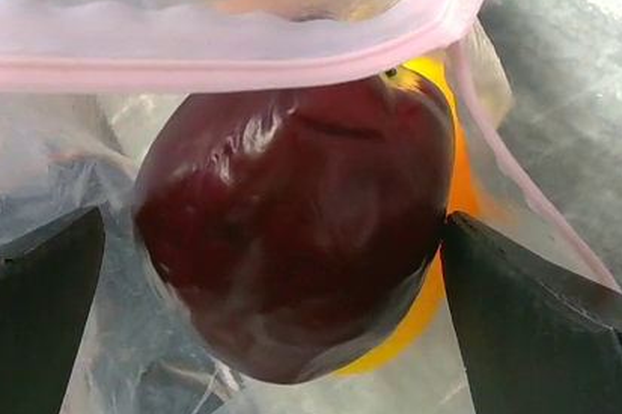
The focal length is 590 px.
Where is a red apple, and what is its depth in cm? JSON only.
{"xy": [300, 222], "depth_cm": 11.8}
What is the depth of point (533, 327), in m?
0.092
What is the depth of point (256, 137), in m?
0.116
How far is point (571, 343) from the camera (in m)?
0.079
